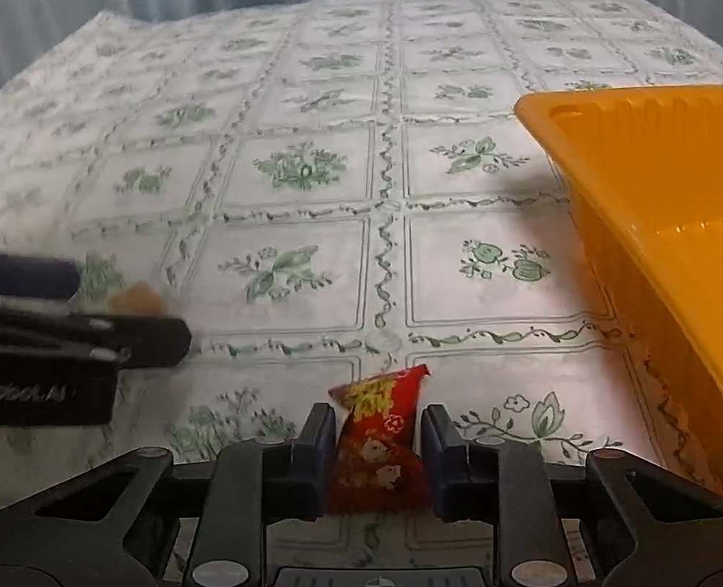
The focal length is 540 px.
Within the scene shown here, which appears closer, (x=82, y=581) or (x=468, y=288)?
(x=82, y=581)

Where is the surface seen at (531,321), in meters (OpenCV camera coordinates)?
(0.065, 0.011, 0.203)

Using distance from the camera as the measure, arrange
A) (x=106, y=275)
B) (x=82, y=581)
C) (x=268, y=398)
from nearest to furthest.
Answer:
1. (x=82, y=581)
2. (x=268, y=398)
3. (x=106, y=275)

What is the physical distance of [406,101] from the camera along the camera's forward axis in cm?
35.1

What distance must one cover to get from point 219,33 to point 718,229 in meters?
0.54

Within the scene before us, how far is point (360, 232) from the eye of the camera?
0.25 metres

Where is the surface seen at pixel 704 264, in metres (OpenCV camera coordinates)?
(0.156, -0.013, 0.213)

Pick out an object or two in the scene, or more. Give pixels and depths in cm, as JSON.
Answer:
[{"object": "red snack packet", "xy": [381, 439], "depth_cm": 13.2}, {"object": "orange tray", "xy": [672, 105], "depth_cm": 20.4}, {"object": "candy", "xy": [137, 299], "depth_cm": 22.3}]

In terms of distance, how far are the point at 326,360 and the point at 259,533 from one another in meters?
0.13

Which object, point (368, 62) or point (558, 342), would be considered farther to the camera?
point (368, 62)

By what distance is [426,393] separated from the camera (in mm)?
183

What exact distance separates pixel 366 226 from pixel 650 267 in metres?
0.15

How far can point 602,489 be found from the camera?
75 mm

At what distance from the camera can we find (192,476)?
0.09 m

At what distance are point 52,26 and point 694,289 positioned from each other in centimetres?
92.2

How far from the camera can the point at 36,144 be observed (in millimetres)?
386

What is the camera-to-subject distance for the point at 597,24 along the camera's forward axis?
18.53 inches

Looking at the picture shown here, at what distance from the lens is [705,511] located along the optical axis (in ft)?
0.21
